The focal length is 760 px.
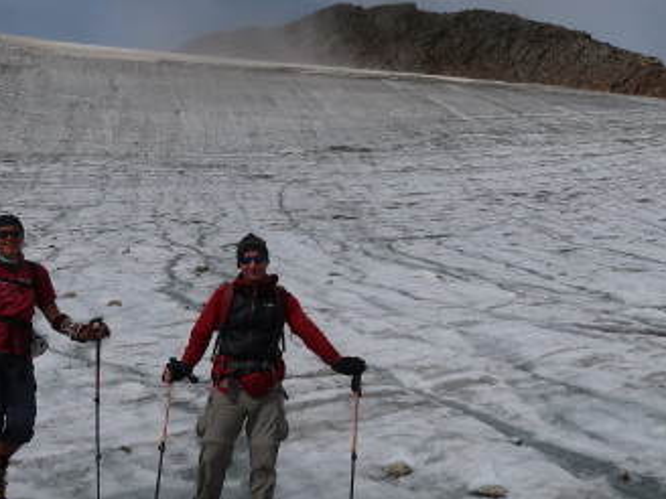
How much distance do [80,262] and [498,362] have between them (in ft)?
25.8

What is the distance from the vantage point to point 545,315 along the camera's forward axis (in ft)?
34.9

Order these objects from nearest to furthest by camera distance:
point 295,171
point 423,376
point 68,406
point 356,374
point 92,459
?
point 356,374 < point 92,459 < point 68,406 < point 423,376 < point 295,171

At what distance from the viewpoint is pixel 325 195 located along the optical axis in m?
20.7

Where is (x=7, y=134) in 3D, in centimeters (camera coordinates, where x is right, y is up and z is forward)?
(-1075, 376, 2461)

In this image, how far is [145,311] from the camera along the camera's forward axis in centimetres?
1046

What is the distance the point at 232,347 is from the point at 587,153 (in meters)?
23.5

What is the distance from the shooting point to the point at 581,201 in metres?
20.4

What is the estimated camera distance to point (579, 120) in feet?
103

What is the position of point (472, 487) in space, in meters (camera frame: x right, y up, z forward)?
(1.00, -1.73, 5.43)

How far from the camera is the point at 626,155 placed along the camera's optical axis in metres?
25.9

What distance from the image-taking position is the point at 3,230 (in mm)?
4842

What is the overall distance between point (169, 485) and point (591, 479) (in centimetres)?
313

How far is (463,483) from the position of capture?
5.55 m

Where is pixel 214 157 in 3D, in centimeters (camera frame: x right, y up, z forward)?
(-387, 296, 2453)

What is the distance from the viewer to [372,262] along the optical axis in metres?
14.4

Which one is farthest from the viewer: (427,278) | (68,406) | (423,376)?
(427,278)

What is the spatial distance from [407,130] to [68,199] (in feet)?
46.0

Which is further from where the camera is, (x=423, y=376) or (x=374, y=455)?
(x=423, y=376)

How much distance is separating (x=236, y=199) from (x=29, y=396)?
15.2 m

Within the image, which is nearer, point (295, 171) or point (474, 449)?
point (474, 449)

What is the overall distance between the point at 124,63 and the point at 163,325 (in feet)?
97.6

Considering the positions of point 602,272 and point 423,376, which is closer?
point 423,376
